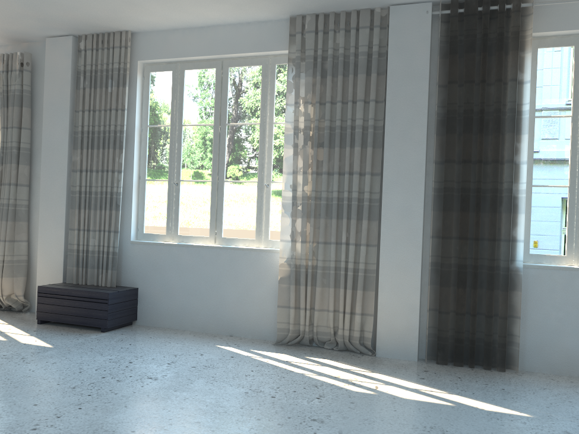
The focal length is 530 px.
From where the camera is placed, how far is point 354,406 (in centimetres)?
347

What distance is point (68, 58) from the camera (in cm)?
602

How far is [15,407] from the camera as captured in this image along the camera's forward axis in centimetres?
323

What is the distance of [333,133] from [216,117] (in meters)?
1.35

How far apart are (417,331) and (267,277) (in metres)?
1.55

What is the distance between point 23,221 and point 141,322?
1923 mm

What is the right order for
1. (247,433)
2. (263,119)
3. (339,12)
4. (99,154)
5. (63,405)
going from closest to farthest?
(247,433), (63,405), (339,12), (263,119), (99,154)

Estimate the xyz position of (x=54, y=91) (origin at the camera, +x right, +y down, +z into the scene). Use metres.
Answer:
(-2.70, -1.44, 6.08)

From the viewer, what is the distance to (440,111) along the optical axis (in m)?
4.77

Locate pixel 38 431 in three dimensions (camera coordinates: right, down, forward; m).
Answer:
(-1.38, 1.18, 2.88)

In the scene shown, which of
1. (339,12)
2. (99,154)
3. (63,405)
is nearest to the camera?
(63,405)

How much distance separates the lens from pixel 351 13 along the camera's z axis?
5060mm

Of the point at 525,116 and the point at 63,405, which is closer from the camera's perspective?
the point at 63,405

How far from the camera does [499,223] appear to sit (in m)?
4.59

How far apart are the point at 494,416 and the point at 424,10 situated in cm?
342

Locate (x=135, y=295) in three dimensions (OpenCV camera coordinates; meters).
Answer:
(-1.69, 0.86, 5.75)

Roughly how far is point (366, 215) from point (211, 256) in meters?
1.71

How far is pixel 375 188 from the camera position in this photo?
4928mm

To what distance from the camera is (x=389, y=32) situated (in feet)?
15.9

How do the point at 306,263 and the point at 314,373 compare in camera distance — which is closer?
the point at 314,373

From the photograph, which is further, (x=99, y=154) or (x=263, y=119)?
(x=99, y=154)

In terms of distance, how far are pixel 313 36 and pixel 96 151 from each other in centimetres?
272

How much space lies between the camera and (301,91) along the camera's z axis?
5197mm
